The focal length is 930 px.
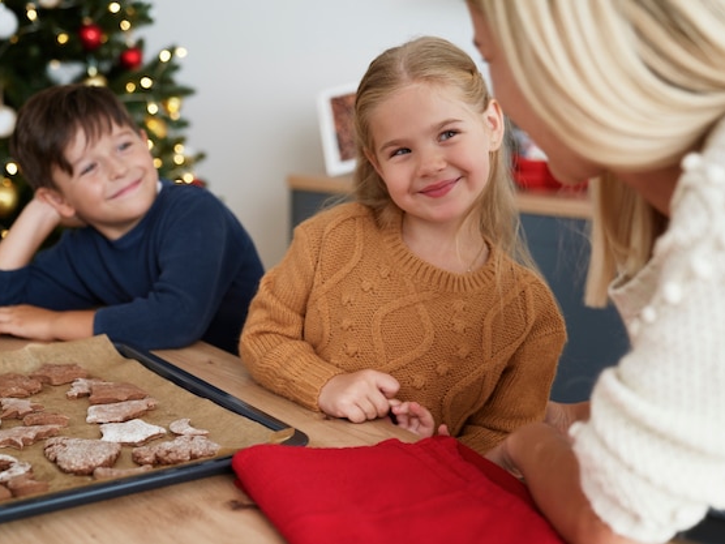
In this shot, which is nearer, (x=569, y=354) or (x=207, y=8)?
(x=569, y=354)

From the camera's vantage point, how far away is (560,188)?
3.11 metres

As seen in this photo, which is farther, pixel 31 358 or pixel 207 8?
pixel 207 8

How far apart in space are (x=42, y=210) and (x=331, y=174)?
192cm

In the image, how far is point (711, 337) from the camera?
2.01 feet

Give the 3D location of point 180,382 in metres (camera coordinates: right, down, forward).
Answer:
(-0.24, 0.15, 1.23)

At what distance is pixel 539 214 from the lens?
2962 millimetres

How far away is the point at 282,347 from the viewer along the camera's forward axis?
1306 mm

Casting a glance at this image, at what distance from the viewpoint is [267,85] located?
4.01 metres

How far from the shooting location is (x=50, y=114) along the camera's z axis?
174cm

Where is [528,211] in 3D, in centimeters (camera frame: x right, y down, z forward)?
(53, -19, 297)

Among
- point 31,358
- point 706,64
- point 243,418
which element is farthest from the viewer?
point 31,358

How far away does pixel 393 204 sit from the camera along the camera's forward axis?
4.88 ft

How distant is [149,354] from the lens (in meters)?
1.37

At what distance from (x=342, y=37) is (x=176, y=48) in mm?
860

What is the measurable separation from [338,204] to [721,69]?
950mm

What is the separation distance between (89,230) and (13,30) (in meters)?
1.43

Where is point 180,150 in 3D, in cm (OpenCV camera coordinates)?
(-67, -45, 342)

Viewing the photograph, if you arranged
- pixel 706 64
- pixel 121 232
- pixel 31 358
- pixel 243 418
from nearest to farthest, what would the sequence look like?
pixel 706 64, pixel 243 418, pixel 31 358, pixel 121 232

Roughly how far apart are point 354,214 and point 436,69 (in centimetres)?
27

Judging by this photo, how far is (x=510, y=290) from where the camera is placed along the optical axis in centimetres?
139

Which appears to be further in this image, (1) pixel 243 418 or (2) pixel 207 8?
(2) pixel 207 8

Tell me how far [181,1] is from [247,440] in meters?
3.24
